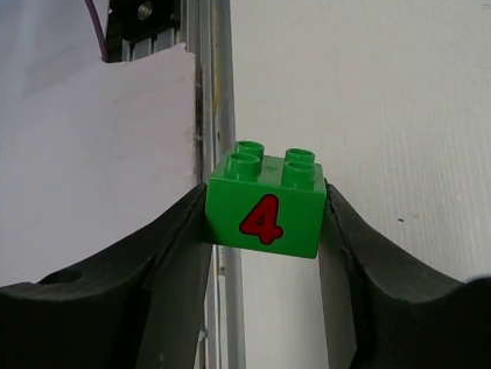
Question: Any idea how wide the green brick at column 260, row 194 is? Tell me briefly.
Answer: I'd say 0.031m.

